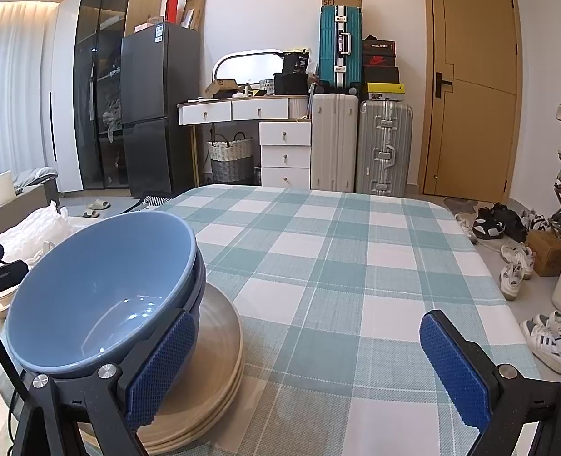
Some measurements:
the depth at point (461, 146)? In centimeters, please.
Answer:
The depth is 218.9 centimeters.
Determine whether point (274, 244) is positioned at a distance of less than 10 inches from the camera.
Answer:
no
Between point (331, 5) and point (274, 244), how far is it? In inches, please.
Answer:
Somewhere around 88.9 inches.
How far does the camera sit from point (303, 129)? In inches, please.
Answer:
Looks like 77.1 inches.
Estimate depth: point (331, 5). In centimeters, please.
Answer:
Depth: 172.1 centimeters.
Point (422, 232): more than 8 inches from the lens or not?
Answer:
yes
